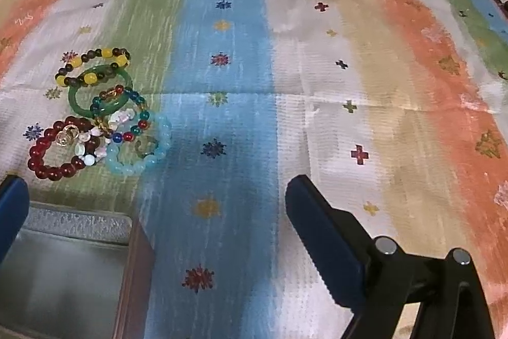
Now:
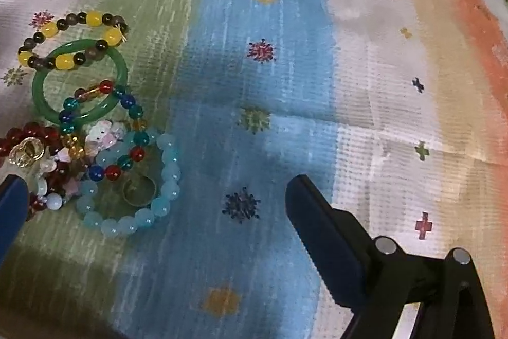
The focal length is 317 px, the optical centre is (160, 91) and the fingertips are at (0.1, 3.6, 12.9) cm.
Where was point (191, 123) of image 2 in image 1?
[176, 106]
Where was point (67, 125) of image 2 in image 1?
[96, 112]
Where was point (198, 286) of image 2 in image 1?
[189, 199]
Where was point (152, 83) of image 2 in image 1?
[148, 87]
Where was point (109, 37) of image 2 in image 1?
[119, 61]
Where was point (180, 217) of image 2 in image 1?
[173, 158]
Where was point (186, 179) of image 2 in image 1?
[176, 137]
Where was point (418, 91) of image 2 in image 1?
[342, 69]
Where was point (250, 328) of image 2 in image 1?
[230, 225]
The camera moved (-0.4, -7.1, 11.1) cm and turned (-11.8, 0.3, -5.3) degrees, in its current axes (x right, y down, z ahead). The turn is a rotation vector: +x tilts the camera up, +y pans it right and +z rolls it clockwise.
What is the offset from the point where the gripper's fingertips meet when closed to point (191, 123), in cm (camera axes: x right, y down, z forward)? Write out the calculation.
Match in image 1: (176, 106)
Lens distortion: small
With the camera's turn undone = (176, 106) rotated by (11.8, -0.3, 5.3) degrees = (176, 42)
Parallax in y = 42 - 123 = -81 px
Pixels from centre = 42 - 91 = -49 px
Depth = (focal length × move down - pixels from centre × move ahead) / parallax = (317 × (-7.1) - (-49) × 11.1) / (-81) = (-2250.7 - (-543.9)) / (-81) = -1706.8 / (-81) = 21.1 cm
Right of the camera = (x - centre x) × depth / focal length = (191 - 160) × 21.1 / 317 = 2.1 cm
Down from the camera = (y - centre y) × depth / focal length = (123 - 91) × 21.1 / 317 = 2.1 cm
From the fingertips = (right, down, depth) - fingertips = (2.1, 2.1, 21.1) - (0.1, 3.6, 12.9) = (2.0, -1.5, 8.2) cm
Between the fingers? no
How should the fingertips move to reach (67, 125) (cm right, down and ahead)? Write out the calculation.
Match in image 1: (96, 112)
Lens distortion: small
With the camera's turn undone = (96, 112) rotated by (11.8, -0.3, 5.3) degrees = (95, 40)
Parallax in y = 40 - 125 = -85 px
Pixels from centre = 40 - 91 = -51 px
Depth = (focal length × move down - pixels from centre × move ahead) / parallax = (317 × (-7.1) - (-51) × 11.1) / (-85) = (-2250.7 - (-566.1)) / (-85) = -1684.6 / (-85) = 19.8 cm
Right of the camera ≈ -6.0 cm
Down from the camera ≈ 2.2 cm
From the fingertips = (right, down, depth) - fingertips = (-6.0, 2.2, 19.8) - (0.1, 3.6, 12.9) = (-6.1, -1.4, 6.9) cm
Between the fingers? no
